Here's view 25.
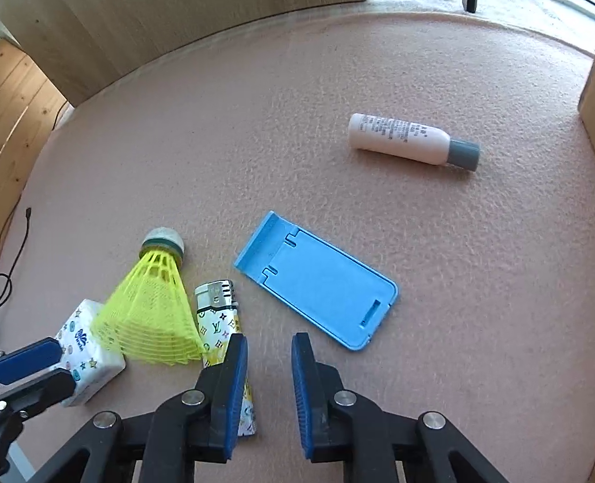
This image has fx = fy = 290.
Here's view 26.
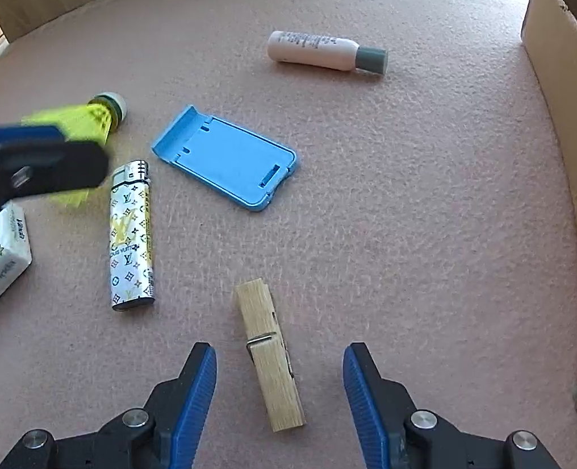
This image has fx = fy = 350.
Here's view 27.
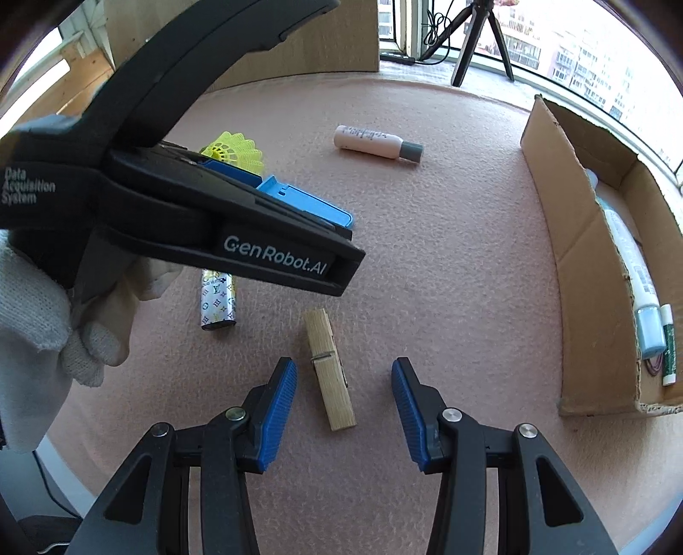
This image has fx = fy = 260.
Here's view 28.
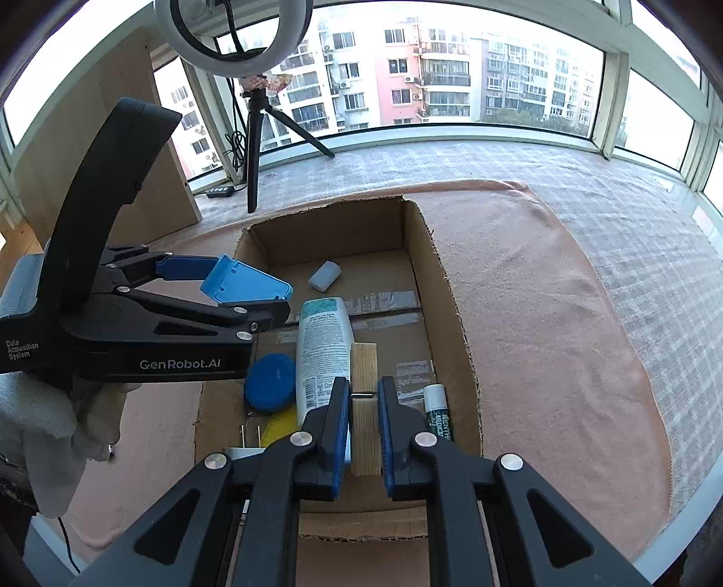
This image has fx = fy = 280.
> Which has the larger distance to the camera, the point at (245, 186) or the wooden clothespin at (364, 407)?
the point at (245, 186)
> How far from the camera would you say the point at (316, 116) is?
around 17.4 in
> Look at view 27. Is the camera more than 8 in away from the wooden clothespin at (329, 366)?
no
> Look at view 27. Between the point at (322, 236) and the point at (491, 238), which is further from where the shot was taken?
the point at (491, 238)
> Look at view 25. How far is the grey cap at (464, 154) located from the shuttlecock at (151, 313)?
around 6.9 in
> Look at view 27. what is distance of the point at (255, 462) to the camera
around 2.3 in
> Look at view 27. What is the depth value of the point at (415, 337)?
around 5.2 in
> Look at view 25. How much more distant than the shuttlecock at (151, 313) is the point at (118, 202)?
around 3.8 in
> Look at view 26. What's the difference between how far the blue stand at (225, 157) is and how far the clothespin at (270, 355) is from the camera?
around 1.9 in
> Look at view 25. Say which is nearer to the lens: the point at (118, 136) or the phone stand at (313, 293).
the phone stand at (313, 293)
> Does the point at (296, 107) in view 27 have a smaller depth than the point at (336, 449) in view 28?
no
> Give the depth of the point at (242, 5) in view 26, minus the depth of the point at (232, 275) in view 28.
2.3 in
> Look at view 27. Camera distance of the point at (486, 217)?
around 6.2 in
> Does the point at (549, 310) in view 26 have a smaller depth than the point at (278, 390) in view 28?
yes
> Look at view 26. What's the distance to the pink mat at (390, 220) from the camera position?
around 5.9 in
